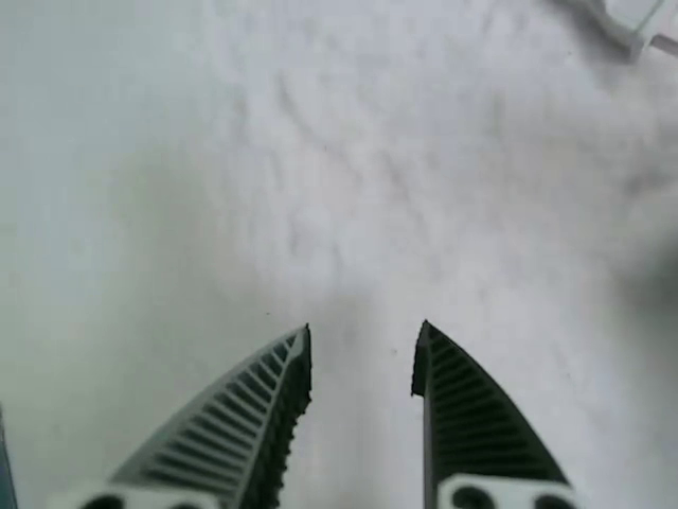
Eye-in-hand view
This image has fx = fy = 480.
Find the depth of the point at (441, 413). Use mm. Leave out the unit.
94
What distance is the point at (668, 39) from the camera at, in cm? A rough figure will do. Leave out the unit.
14
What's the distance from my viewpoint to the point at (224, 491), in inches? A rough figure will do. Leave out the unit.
3
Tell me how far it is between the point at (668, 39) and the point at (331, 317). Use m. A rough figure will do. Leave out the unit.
0.13
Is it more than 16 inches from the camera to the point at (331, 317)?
Nope.
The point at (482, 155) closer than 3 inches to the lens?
Nope.
